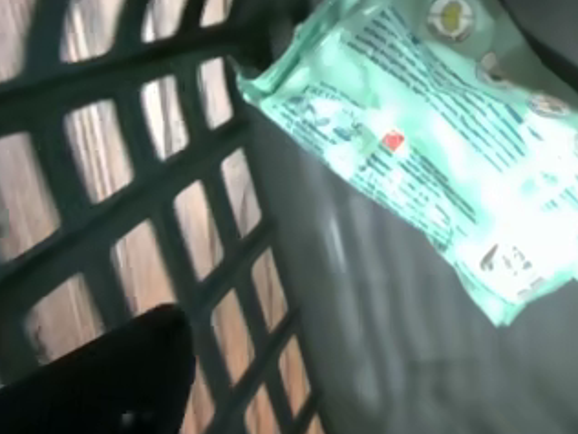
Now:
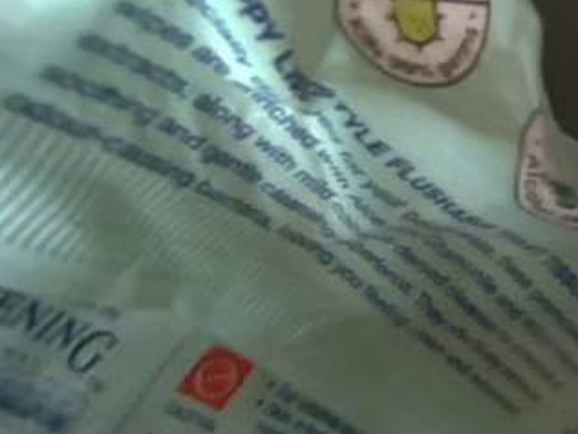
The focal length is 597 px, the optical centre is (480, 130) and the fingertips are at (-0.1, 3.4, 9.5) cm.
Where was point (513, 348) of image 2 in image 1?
[496, 141]
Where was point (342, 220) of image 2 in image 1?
[430, 85]
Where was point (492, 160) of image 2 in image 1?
[468, 65]
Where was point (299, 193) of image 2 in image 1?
[417, 74]
